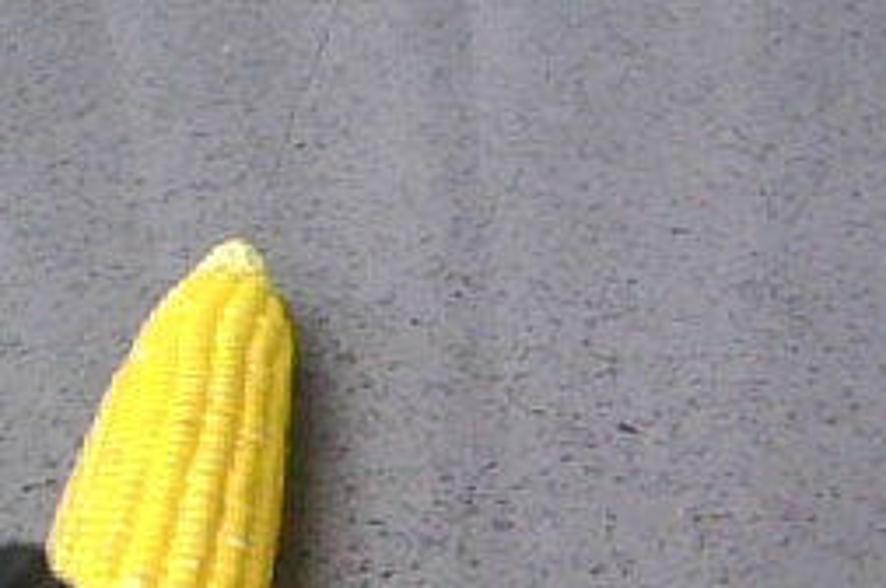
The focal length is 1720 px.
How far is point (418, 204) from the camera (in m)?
0.56
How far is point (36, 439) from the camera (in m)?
0.47
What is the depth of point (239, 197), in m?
0.56
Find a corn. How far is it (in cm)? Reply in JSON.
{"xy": [169, 519], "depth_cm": 37.1}
